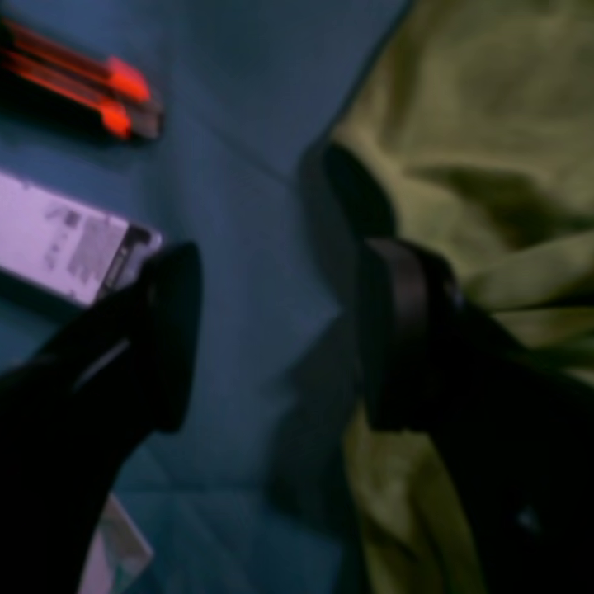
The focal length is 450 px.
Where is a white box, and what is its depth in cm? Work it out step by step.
Location: (36, 232)
Edges: (24, 281), (58, 193)
Size in pixels = √((58 − 24)² + (281 − 193)²) = 94 px
True size ≈ 4.8 cm
Depth = focal length × true size ÷ size in pixels = 450 × 4.8 ÷ 94 = 23.0 cm
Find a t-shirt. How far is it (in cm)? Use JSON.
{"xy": [582, 163], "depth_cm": 20.1}
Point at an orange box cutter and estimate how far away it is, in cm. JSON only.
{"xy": [46, 71], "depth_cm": 23.8}
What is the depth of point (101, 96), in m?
0.233
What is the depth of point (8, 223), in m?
0.227
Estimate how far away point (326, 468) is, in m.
0.205
